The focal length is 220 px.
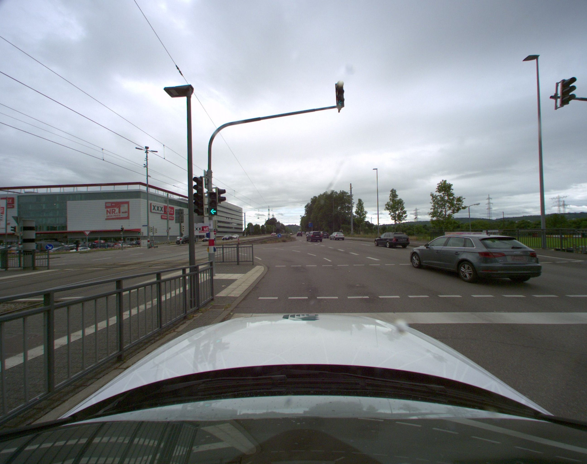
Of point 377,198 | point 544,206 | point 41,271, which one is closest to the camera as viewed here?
point 41,271

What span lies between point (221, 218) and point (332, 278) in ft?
14.9

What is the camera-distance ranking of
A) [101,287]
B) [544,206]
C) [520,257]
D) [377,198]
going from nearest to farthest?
[520,257], [101,287], [544,206], [377,198]

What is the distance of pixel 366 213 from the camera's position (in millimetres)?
47166

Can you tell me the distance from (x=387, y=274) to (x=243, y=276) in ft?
16.9

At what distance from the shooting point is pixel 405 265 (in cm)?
979

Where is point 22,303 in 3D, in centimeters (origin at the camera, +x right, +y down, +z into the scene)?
(-666, 173, 532)

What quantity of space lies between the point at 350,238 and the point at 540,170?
31485mm

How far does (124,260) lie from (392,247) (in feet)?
68.0

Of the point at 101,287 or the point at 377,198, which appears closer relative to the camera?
the point at 101,287

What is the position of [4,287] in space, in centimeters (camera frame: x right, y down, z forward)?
(-952, 182, 714)

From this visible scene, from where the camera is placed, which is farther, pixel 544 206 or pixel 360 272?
pixel 544 206

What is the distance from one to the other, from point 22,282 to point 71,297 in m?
4.67

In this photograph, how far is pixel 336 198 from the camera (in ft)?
217

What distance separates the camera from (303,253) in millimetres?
15899

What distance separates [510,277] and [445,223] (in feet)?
71.0

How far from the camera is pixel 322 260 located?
12047mm

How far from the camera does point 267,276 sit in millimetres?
7953

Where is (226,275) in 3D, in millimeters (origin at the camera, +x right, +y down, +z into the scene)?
(-2558, 1601, 7906)

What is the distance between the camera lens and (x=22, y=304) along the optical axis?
17.2 ft

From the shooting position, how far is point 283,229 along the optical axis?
3331 cm

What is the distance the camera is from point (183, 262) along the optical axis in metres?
12.2

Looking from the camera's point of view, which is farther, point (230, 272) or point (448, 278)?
point (230, 272)
